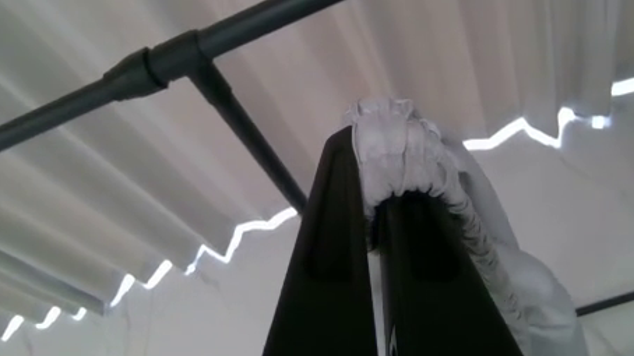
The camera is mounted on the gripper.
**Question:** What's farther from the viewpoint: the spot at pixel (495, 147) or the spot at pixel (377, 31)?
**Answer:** the spot at pixel (495, 147)

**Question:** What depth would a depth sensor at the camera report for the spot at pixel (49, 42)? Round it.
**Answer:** 102 cm

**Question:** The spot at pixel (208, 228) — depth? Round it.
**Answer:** 160 cm

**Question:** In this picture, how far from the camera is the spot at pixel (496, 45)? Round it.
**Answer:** 123 cm

